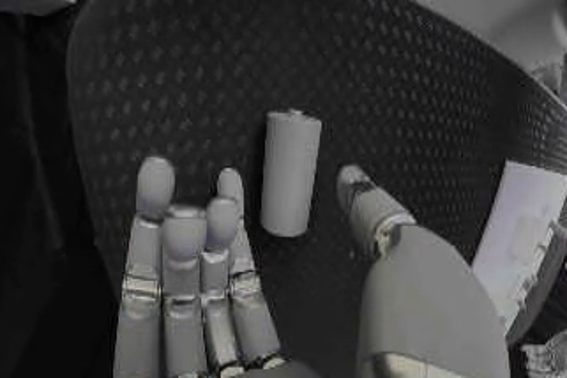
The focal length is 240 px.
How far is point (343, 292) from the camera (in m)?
0.223
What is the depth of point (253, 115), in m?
0.141
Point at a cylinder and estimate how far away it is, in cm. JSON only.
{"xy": [292, 138], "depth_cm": 12.6}
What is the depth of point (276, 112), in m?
0.143
